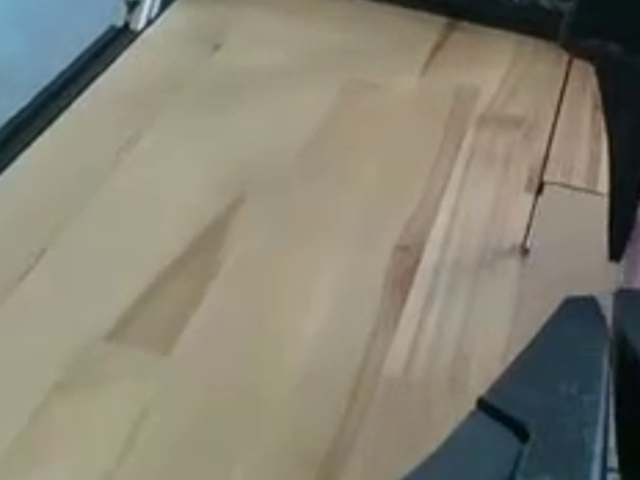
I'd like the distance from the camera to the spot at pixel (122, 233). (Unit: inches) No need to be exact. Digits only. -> 19
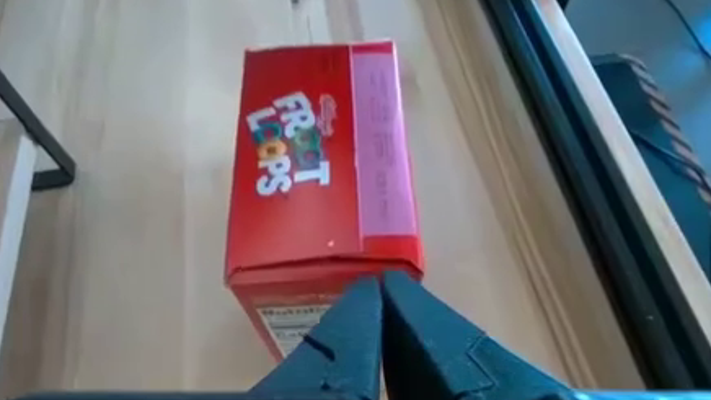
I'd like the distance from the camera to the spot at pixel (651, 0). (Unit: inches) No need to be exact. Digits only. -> 63
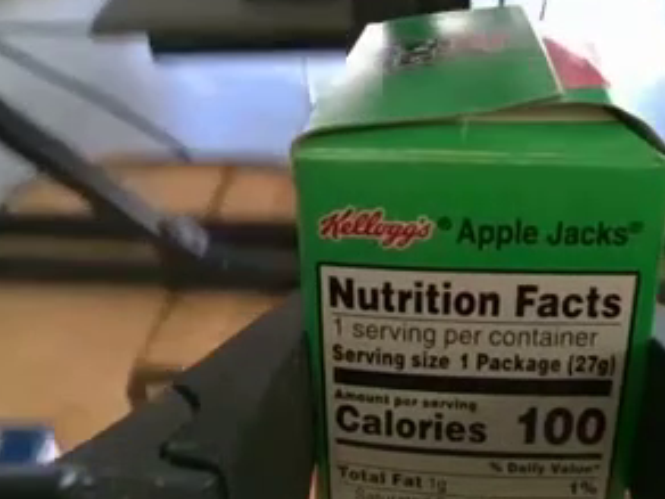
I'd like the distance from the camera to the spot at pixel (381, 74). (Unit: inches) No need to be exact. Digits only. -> 4
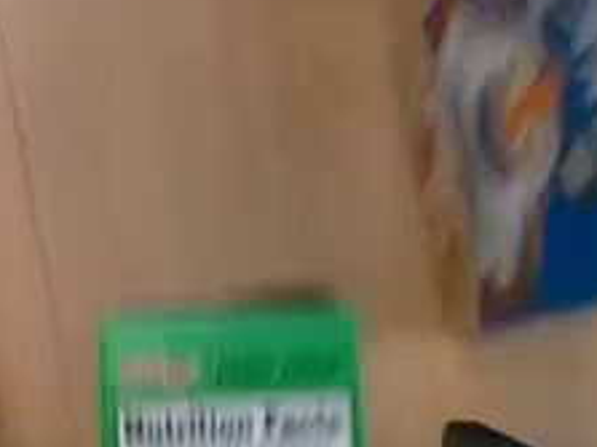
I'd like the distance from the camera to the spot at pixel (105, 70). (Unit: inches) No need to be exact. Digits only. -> 9
